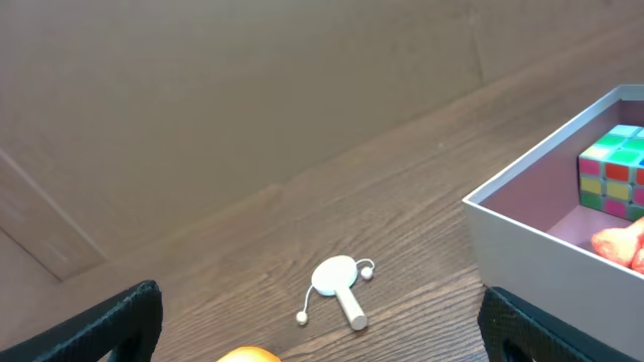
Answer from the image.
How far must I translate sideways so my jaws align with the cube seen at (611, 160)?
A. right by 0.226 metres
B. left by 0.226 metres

A

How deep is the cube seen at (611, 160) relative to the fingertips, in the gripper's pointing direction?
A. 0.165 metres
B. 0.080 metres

A

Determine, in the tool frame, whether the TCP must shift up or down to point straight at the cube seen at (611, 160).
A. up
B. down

B

